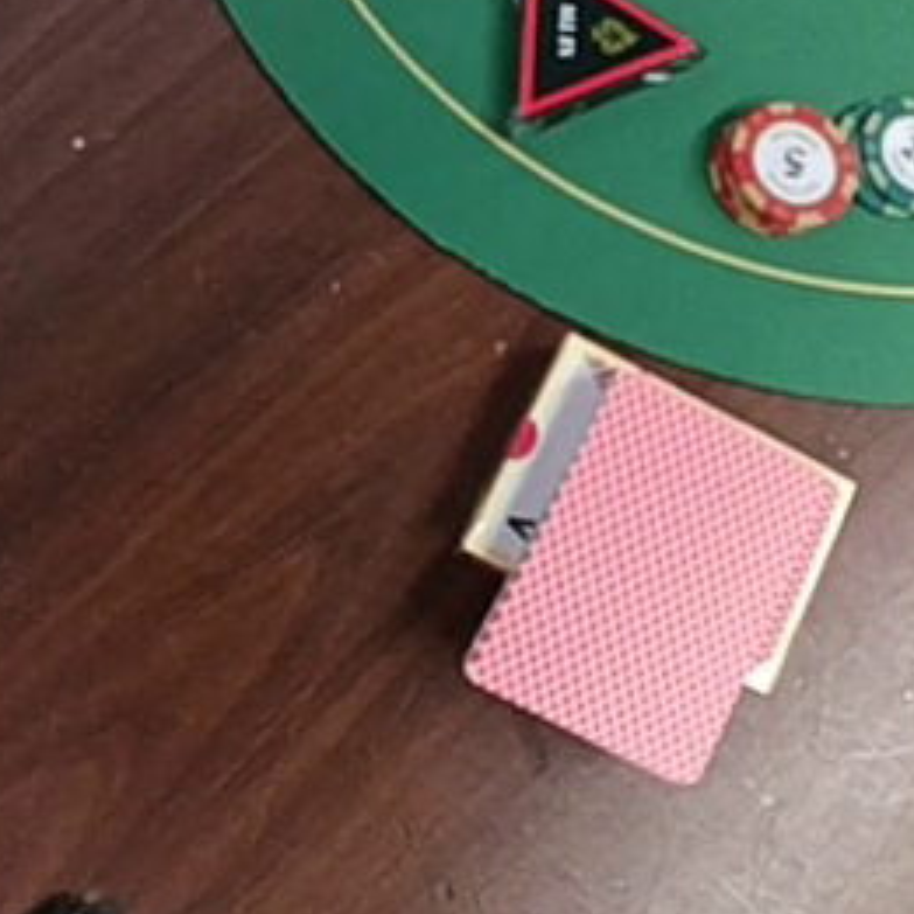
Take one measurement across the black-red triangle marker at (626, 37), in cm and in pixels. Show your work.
Actual span ≈ 5.2 cm
Edges: (522, 34), (690, 40)
Apparent span = sqrt((690 - 522)^2 + (40 - 34)^2) = 168 px
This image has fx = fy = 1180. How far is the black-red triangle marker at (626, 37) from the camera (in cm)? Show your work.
Depth = focal length * actual span / apparent span = 1180 * 5.2 / 168 = 36.5 cm
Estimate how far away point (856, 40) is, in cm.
37.8
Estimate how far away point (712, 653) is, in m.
0.289
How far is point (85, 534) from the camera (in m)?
0.298
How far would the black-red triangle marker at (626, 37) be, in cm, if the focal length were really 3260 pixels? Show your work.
Depth = focal length * actual span / apparent span = 3260 * 5.2 / 168 = 100.9 cm
